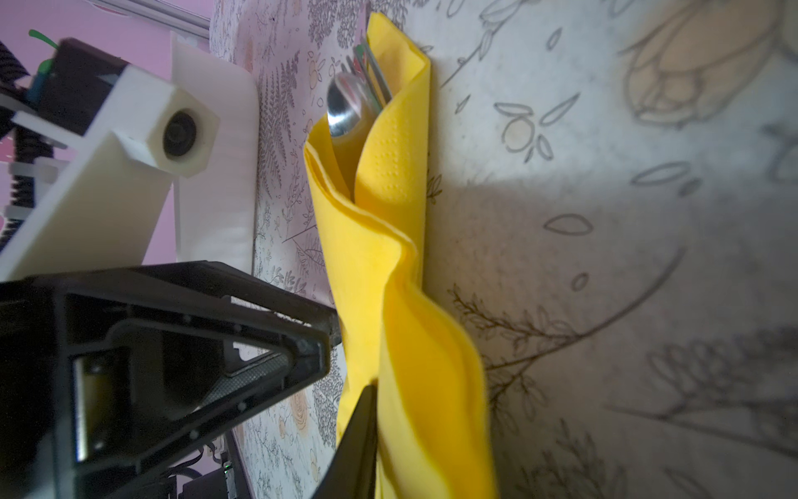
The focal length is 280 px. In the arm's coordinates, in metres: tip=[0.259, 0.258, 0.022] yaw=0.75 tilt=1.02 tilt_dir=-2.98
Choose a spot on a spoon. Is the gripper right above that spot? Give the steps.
Spoon: at (353, 106)
Where the gripper would land: (414, 394)
Offset right in the image ≈ -0.008 m
Offset up in the image ≈ 0.095 m
Image right, in the arm's axes = (cos(yaw), sin(yaw)) = (cos(0.75), sin(0.75)) = (0.732, 0.682)
Image up, in the arm's axes = (-sin(yaw), cos(yaw)) = (-0.682, 0.732)
Move = offset right × image right + offset up × image up = -0.008 × (0.732, 0.682) + 0.095 × (-0.682, 0.732) = (-0.071, 0.064) m
Target = tip + move = (0.259, 0.258) + (-0.071, 0.064) = (0.188, 0.322) m
Length of the move = √((-0.071)² + 0.064²) = 0.096 m
Lined up (within 0.02 m)? 0.096 ≥ 0.02, so no
